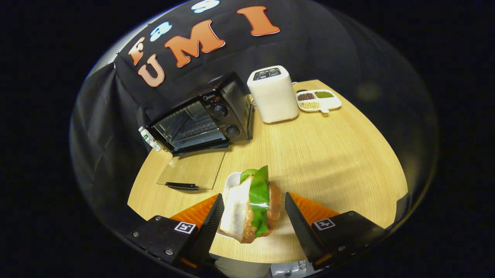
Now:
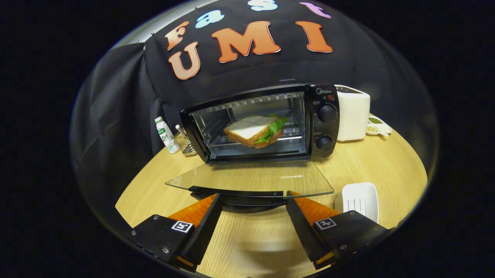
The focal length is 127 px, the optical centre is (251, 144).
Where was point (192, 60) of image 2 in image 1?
[156, 70]
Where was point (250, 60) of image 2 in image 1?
[202, 58]
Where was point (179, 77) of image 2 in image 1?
[151, 85]
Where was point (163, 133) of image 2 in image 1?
[147, 138]
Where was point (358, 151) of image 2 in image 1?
[285, 133]
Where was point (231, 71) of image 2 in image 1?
[190, 71]
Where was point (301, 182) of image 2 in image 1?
[223, 162]
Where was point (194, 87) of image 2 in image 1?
[166, 91]
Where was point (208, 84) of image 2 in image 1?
[175, 87]
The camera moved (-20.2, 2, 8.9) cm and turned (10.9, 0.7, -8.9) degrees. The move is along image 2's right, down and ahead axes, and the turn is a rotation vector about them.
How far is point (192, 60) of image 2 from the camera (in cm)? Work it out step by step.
Match in image 1: (156, 70)
Lens distortion: too large to triangulate
Estimated depth ≈ 55.0 cm
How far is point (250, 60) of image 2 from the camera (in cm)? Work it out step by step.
Match in image 1: (202, 58)
Lens distortion: too large to triangulate
Estimated depth ≈ 51.9 cm
